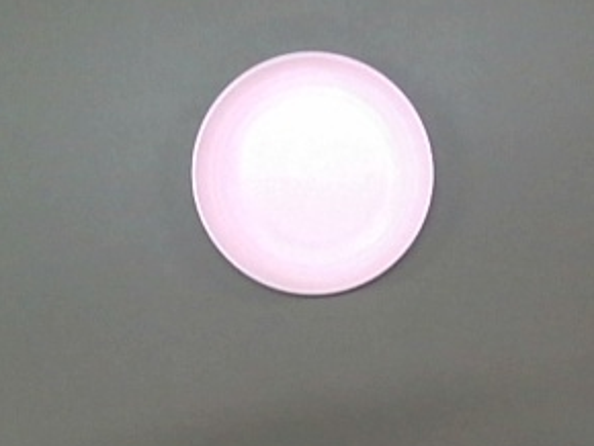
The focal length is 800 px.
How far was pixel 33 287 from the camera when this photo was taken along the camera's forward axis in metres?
0.688

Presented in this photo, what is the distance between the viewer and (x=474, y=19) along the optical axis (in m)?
0.672

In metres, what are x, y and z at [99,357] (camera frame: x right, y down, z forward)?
(-0.167, 0.115, 0.686)

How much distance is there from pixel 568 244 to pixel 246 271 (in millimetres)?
276

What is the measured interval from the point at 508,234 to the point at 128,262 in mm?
326

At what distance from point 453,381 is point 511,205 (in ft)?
0.525

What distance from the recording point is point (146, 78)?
68.3 centimetres

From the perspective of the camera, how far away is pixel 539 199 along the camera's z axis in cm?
67.1

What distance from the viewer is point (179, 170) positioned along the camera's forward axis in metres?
0.682

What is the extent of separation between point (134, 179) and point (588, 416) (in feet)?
1.452

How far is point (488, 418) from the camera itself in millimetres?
673

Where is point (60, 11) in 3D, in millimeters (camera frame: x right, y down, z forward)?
(-196, -176, 686)

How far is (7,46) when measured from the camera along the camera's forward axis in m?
0.687

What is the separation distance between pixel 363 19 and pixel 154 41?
0.579 ft

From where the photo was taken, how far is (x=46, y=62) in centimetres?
68.6

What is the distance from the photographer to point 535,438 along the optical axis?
26.46 inches

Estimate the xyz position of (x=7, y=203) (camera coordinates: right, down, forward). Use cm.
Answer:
(-24.2, -1.6, 68.8)

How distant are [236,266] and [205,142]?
0.108m
